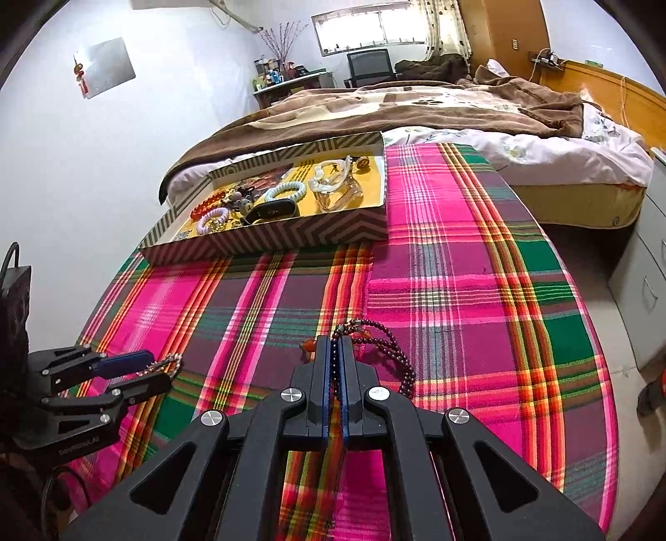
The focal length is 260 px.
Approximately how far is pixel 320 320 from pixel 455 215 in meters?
0.16

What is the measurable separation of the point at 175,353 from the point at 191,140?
1.91m

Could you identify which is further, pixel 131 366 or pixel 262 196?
pixel 262 196

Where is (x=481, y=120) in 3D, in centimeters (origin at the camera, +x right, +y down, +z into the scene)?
(49.0, -52.0, 60.9)

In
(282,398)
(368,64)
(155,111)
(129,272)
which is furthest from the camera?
(368,64)

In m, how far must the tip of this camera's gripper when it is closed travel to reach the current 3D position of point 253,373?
0.07

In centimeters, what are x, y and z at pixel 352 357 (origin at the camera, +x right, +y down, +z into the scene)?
(0.9, 3.2, 10.3)

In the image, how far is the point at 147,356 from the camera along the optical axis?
0.17m

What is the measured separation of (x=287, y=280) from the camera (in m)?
0.21

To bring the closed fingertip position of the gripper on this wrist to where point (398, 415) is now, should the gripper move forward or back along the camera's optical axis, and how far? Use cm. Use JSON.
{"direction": "back", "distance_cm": 6.1}

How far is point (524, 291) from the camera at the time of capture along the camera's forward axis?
14.6cm

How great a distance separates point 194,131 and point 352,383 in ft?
6.81

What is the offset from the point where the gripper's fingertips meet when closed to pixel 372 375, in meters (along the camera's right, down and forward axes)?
(0.015, 0.001, -0.036)

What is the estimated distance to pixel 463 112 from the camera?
0.68 m

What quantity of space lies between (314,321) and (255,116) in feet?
3.85

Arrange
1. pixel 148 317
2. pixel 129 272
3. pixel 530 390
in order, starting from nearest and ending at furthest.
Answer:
pixel 530 390 → pixel 148 317 → pixel 129 272

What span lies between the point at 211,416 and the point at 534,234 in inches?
10.39

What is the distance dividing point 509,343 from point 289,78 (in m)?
2.99

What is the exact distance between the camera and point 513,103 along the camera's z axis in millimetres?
815

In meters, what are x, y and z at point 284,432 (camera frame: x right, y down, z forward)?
(-0.014, 0.046, 0.066)

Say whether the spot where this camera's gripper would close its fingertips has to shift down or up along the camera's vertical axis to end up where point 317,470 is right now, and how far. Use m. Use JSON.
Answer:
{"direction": "down", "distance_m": 0.063}

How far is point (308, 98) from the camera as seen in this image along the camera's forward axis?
3.559 ft

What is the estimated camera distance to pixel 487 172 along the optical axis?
265 mm

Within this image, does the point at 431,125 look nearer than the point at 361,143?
No

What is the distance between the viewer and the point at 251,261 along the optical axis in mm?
244

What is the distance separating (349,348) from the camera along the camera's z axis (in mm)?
110

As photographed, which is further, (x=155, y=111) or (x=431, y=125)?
(x=155, y=111)
